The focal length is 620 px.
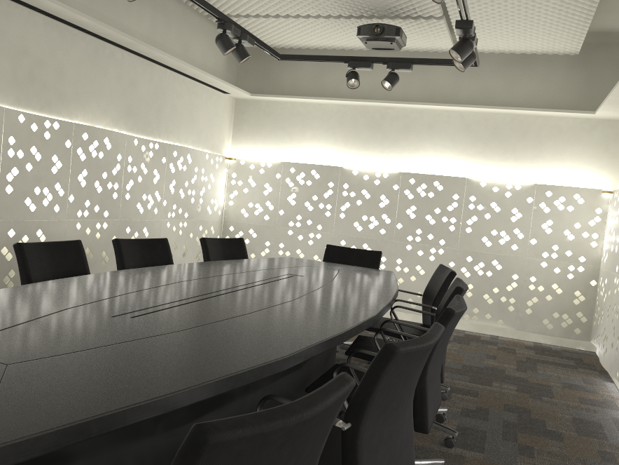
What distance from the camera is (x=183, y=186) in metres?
5.58

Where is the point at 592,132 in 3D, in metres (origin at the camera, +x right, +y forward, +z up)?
(2.47, 5.45, 0.87)

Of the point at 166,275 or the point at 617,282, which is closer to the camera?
the point at 166,275

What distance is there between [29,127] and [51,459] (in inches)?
113

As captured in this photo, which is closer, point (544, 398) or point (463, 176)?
point (544, 398)

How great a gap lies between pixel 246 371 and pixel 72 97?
3.29 meters

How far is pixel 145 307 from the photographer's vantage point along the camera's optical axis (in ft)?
6.77

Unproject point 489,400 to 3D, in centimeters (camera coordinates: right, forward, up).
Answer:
(107, 367, -99)

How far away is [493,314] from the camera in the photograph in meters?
5.62

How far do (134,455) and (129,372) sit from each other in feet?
1.25

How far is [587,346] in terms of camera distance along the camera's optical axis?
550 cm

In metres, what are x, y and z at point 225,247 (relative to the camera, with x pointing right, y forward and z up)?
(-0.56, 4.13, -0.10)

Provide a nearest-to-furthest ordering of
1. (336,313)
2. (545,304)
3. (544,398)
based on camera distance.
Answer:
(336,313), (544,398), (545,304)

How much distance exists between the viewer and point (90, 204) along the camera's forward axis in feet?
14.4

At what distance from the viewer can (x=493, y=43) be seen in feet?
16.9

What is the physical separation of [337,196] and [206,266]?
291 centimetres

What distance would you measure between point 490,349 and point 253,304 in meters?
3.31

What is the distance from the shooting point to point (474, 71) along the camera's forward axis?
226 inches

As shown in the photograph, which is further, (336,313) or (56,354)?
(336,313)

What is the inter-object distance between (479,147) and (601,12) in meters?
1.51

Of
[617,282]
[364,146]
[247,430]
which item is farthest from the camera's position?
[364,146]

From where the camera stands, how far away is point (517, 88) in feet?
18.5

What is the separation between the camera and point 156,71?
16.6 feet
